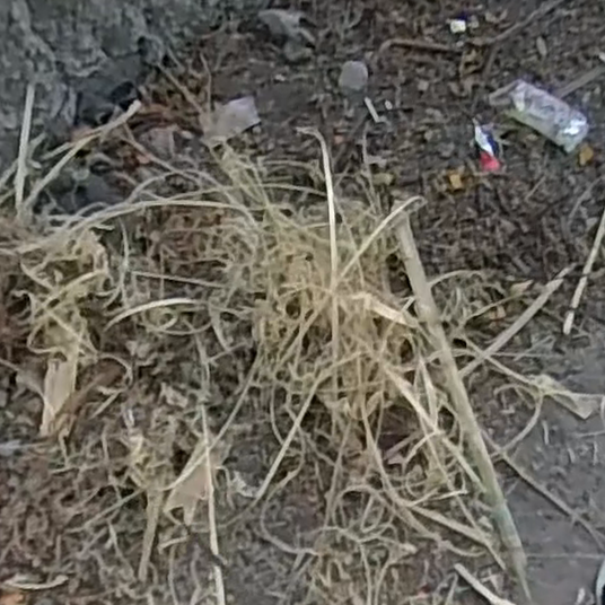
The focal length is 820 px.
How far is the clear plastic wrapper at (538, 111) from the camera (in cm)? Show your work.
Endpoints: (499, 88), (583, 140)
True span ≈ 13.2 cm
Span in the image = √((583 − 499)² + (140 − 88)²) = 99 px
Distance = focal length × true span / span in the image = 820 × 13.2 / 99 = 109.3 cm
